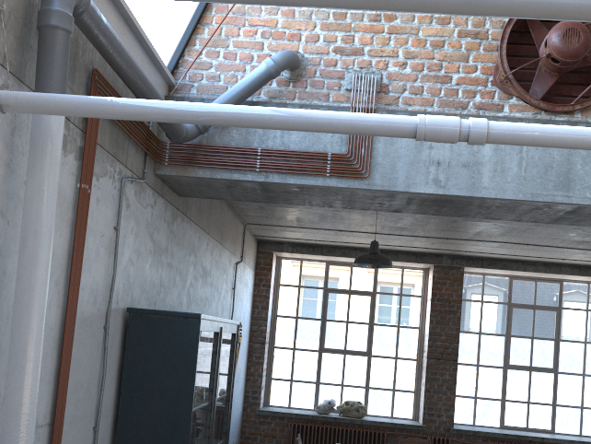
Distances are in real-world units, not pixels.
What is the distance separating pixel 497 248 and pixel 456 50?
6.94 m

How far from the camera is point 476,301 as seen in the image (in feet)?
50.7

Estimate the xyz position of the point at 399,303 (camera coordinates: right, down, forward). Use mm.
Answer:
(1983, 1551, 15516)

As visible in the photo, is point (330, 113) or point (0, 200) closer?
point (330, 113)

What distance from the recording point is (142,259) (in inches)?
259

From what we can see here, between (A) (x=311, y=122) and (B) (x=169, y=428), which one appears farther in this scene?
(B) (x=169, y=428)

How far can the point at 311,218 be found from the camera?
38.6 feet

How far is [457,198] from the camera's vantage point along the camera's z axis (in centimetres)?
673

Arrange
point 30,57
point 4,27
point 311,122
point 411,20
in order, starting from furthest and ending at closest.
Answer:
point 411,20 > point 30,57 > point 4,27 > point 311,122

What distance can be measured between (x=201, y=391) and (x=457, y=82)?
329 cm

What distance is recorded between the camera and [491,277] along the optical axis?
15523 millimetres

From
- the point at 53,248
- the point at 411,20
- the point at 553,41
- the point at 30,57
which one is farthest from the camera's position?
the point at 411,20

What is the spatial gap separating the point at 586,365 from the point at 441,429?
310 cm

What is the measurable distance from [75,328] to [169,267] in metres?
2.64

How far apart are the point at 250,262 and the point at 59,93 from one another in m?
10.4

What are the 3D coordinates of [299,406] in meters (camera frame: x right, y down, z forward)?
(0.08, 3.50, 15.35)

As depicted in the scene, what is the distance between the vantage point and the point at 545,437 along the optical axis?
46.8ft

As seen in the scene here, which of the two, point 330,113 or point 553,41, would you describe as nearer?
point 330,113

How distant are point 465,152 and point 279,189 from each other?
5.14ft

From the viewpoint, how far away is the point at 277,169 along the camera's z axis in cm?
670

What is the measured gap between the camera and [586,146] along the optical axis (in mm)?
3401

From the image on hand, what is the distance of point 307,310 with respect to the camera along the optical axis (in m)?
15.6

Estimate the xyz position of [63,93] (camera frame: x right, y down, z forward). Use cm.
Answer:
(-109, -60, 383)
